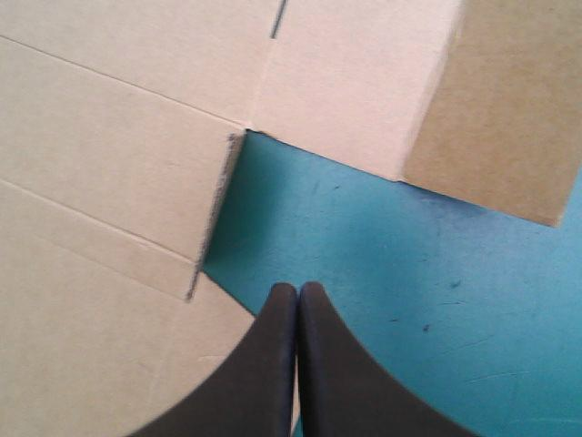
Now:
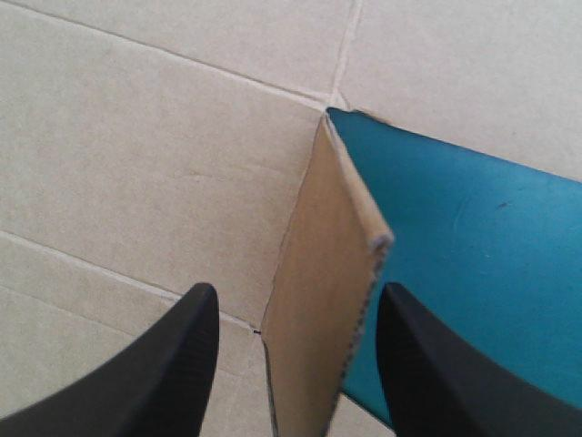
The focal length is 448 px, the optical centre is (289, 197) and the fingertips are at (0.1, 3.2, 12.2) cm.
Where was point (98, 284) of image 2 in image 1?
[101, 234]
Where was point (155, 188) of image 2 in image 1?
[145, 171]
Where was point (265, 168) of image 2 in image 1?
[210, 161]
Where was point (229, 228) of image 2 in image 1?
[186, 198]
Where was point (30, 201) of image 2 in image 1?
[67, 178]
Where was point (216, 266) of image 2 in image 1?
[176, 221]
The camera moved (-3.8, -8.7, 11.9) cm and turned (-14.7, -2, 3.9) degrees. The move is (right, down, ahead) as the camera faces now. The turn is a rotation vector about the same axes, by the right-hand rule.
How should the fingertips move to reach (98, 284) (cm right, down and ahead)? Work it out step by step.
Same point in image 1: (101, 234)
Lens distortion: small
With the camera's turn undone = (101, 234) rotated by (14.7, 2, -3.9) degrees = (117, 131)
Disparity in y = 131 - 284 = -153 px
Pixels from centre = 131 - 197 = -66 px
Depth = (focal length * move down - pixels from centre * move ahead) / disparity = (448 * (-8.7) - (-66) * 11.9) / (-153) = (-3897.6 - (-785.4)) / (-153) = -3112.2 / (-153) = 20.3 cm
Right of the camera = (x - centre x) * depth / focal length = (98 - 289) * 20.3 / 448 = -8.7 cm
Down from the camera = (y - centre y) * depth / focal length = (284 - 197) * 20.3 / 448 = 3.9 cm
From the fingertips = (right, down, depth) - fingertips = (-8.7, 3.9, 20.3) - (0.1, 3.2, 12.2) = (-8.8, 0.7, 8.1) cm
If I closed now, would that point be between the fingertips? no
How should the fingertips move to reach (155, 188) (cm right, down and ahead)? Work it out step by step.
Same point in image 1: (145, 171)
Lens distortion: small
With the camera's turn undone = (145, 171) rotated by (14.7, 2, -3.9) degrees = (150, 62)
Disparity in y = 62 - 188 = -126 px
Pixels from centre = 62 - 197 = -135 px
Depth = (focal length * move down - pixels from centre * move ahead) / disparity = (448 * (-8.7) - (-135) * 11.9) / (-126) = (-3897.6 - (-1606.5)) / (-126) = -2291.1 / (-126) = 18.2 cm
Right of the camera = (x - centre x) * depth / focal length = (155 - 289) * 18.2 / 448 = -5.4 cm
Down from the camera = (y - centre y) * depth / focal length = (188 - 197) * 18.2 / 448 = -0.4 cm
From the fingertips = (right, down, depth) - fingertips = (-5.4, -0.4, 18.2) - (0.1, 3.2, 12.2) = (-5.5, -3.6, 6.0) cm
If I closed now, would that point be between the fingertips? no
